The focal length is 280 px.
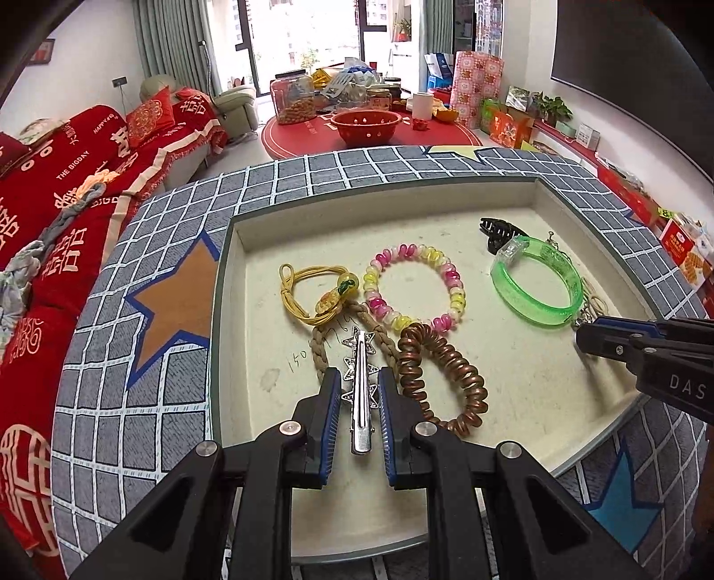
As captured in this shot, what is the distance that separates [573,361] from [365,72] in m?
1.296

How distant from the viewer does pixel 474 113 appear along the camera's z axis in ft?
6.039

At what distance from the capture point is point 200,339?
0.162 m

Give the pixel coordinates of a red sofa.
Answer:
[54, 200]

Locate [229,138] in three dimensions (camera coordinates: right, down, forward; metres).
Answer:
(-1.089, -1.387, 1.802)

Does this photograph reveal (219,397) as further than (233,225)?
No

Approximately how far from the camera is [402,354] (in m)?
0.130

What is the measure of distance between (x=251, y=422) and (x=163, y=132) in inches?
74.15

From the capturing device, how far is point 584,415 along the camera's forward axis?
0.113m

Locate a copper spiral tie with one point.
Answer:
(442, 379)

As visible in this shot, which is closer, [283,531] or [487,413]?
[283,531]

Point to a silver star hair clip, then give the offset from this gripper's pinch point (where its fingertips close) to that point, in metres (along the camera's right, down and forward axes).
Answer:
[360,392], offset (0.000, 0.004, -0.011)

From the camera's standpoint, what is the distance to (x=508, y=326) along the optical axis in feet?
0.502

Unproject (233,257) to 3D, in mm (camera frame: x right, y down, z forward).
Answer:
(-87, -33, 173)

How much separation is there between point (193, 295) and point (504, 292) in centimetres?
22.3

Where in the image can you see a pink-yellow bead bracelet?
[413,285]

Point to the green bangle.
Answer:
(536, 285)

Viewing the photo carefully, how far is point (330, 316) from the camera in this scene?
148 mm

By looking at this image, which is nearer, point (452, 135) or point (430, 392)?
point (430, 392)

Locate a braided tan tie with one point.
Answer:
[328,343]

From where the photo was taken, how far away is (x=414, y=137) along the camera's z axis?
65.9cm

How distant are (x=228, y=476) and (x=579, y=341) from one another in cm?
19.5

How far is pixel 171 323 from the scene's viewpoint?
170 mm
